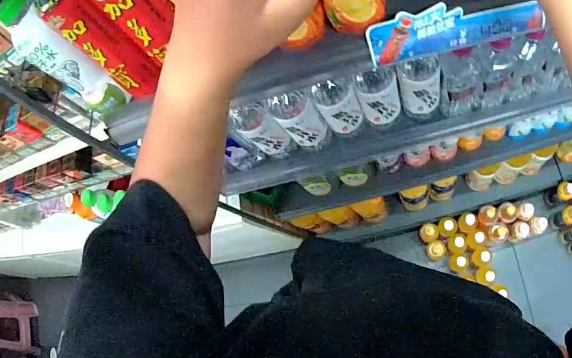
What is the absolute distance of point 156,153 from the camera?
270mm

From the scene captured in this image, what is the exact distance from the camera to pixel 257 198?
957mm

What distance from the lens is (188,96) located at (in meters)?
0.227

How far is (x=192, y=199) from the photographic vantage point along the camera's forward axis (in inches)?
11.67

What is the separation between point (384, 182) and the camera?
96.9cm

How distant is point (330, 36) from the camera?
0.368 meters

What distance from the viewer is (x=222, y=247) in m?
1.144

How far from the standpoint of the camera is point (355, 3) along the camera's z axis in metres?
0.314

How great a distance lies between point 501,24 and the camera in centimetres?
32.1
